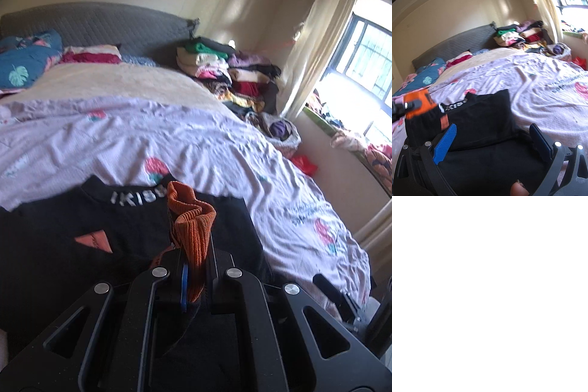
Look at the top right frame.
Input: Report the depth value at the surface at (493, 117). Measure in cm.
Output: 22.7 cm.
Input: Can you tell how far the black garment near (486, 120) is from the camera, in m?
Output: 0.227 m.
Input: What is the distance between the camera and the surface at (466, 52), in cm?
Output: 164.1 cm.
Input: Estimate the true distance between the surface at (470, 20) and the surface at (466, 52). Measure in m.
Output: 0.917 m.
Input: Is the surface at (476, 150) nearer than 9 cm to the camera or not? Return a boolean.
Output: False
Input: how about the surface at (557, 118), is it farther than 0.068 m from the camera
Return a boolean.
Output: True
